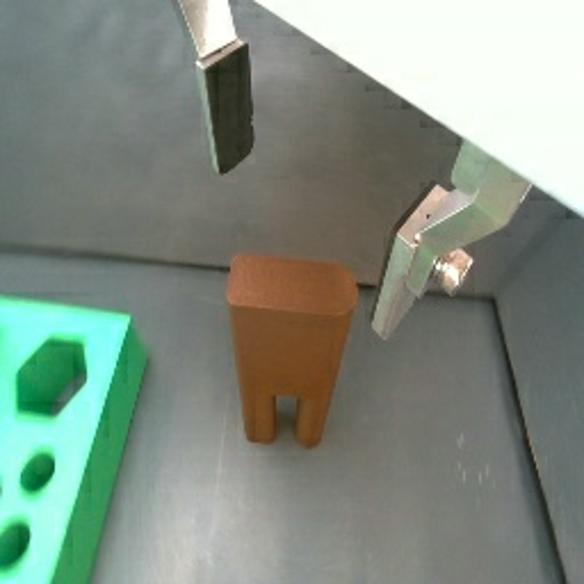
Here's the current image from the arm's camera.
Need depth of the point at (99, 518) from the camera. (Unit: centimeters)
25.1
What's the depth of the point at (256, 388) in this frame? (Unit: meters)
0.224
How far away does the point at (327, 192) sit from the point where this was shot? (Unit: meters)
0.339
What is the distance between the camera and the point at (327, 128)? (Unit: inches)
13.0
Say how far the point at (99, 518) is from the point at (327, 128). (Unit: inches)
11.9
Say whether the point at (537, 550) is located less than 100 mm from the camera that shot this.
no
